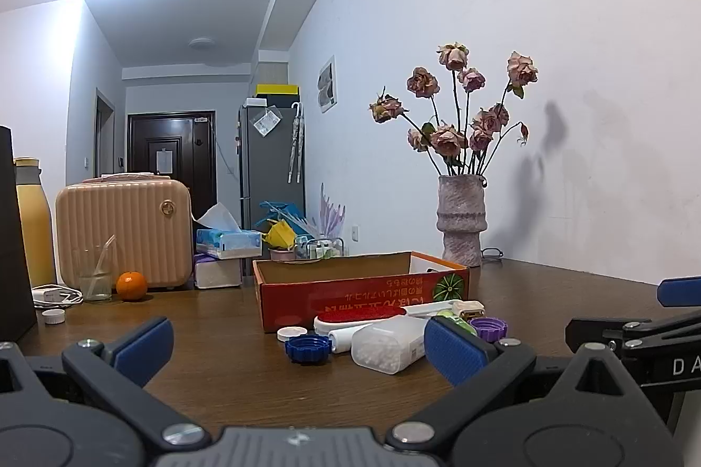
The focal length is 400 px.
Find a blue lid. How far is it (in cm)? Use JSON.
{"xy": [309, 348], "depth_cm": 43.9}
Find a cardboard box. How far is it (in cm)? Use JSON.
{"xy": [294, 290], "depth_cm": 52.3}
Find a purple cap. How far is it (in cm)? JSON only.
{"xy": [490, 328], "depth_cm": 43.6}
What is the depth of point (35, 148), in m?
2.451
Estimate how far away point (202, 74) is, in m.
4.589
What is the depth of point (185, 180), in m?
4.845
